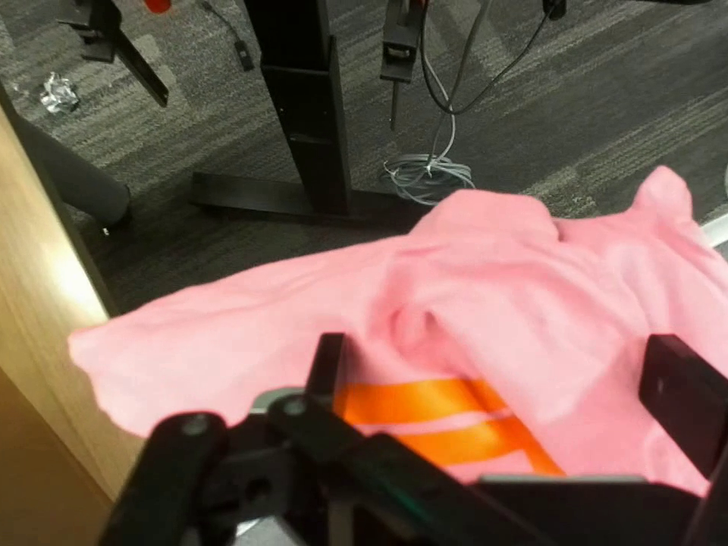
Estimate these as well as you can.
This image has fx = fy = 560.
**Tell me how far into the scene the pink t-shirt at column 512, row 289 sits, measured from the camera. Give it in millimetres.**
Roughly 152 millimetres

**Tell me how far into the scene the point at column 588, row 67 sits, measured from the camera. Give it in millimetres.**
Roughly 1326 millimetres

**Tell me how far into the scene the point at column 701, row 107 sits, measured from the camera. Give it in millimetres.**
Roughly 1304 millimetres

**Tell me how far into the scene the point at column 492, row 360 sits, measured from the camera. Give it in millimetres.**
Roughly 145 millimetres

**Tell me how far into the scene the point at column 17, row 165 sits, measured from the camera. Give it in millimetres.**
Roughly 554 millimetres

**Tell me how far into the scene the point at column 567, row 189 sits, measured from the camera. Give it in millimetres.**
Roughly 1293 millimetres

